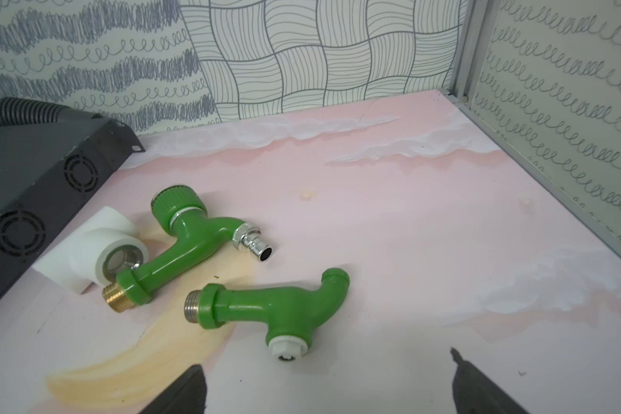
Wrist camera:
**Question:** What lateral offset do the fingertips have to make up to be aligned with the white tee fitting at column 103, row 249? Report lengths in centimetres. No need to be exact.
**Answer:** 16 cm to the left.

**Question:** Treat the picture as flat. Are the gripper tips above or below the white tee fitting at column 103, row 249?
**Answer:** Below.

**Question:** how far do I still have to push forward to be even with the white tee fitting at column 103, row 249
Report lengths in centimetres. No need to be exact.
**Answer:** 10 cm.

